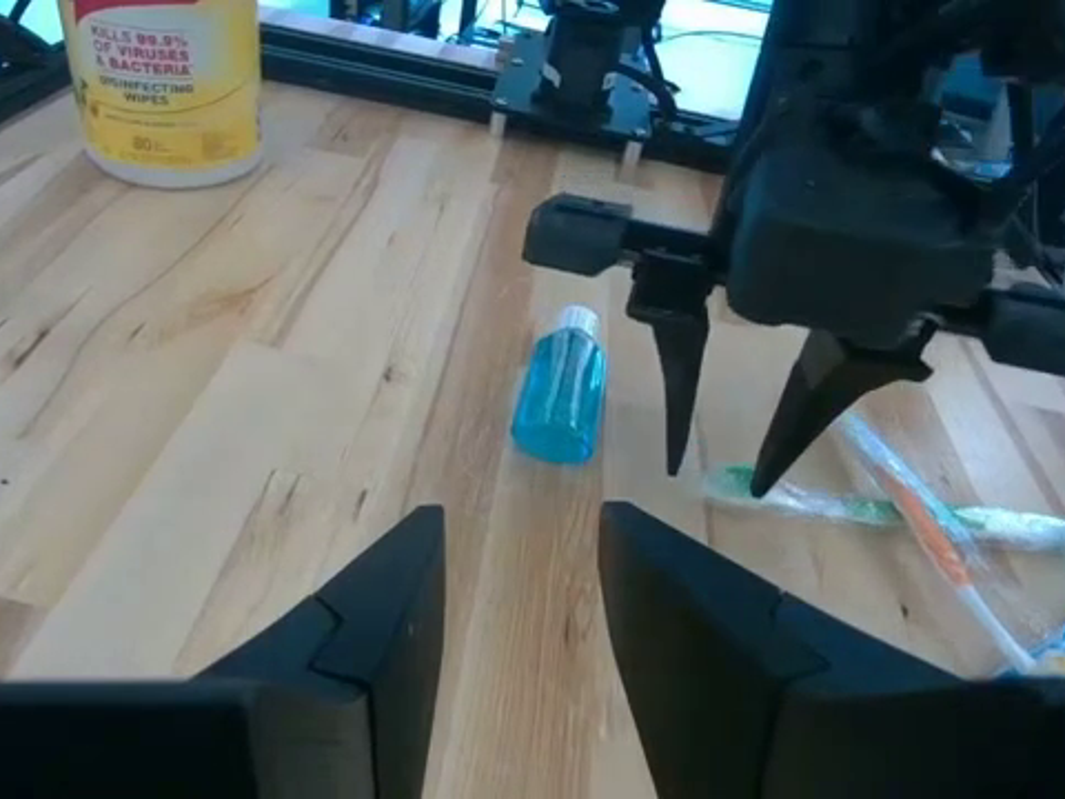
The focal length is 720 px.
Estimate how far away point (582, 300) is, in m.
0.402
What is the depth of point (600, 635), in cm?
24.8
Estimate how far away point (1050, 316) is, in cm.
21.6
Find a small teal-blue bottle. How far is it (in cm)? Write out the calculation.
Location: (564, 385)
Endpoints: (527, 374), (602, 393)
Size in pixels = √((602 − 527)² + (393 − 374)²) = 77 px
Actual size ≈ 3.5 cm
Distance = focal length × actual size / size in pixels = 720 × 3.5 / 77 = 32.7 cm
